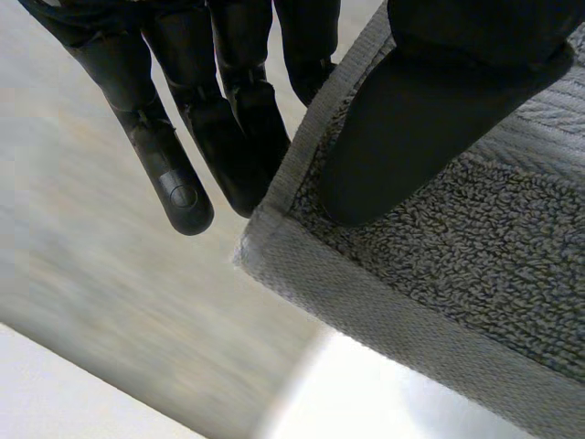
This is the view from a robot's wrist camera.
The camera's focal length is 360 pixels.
Find the distance between pixel (x=122, y=384) and pixel (x=141, y=204). I need it in cm. Format: JSON Answer: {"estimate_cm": 25.1}
Estimate depth: pixel (x=60, y=331). I need it in cm. Format: JSON Answer: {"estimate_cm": 48.1}
Tell me the distance from the camera to pixel (x=141, y=204). I need it in cm. Format: JSON Answer: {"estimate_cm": 49.1}
If I drew a straight line from pixel (x=68, y=265) to pixel (x=135, y=340), how long would it be? I need it in cm. Format: JSON Answer: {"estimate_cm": 13.7}
Say how far pixel (x=118, y=240) is from pixel (x=29, y=326). I need it in cm. Format: JSON Answer: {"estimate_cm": 16.2}
